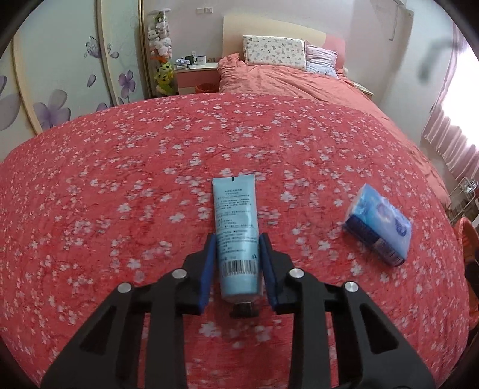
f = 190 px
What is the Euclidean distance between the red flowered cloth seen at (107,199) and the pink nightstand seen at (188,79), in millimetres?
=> Around 1757 mm, point to point.
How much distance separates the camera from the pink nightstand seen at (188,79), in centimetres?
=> It's 146 cm away.
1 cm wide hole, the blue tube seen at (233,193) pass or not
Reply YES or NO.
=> NO
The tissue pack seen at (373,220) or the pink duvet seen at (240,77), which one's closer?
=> Going with the tissue pack.
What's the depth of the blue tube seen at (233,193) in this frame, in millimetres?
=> 132 mm from the camera.
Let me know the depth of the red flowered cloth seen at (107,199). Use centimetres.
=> Close to 14 cm.
